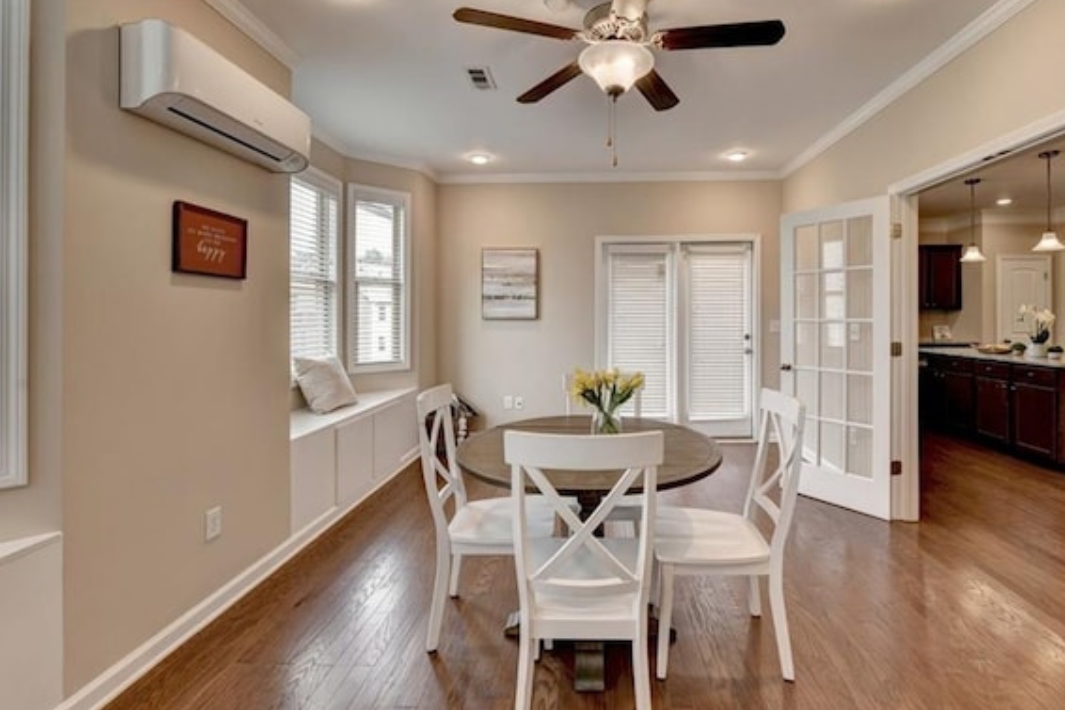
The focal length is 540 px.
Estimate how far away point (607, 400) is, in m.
2.28
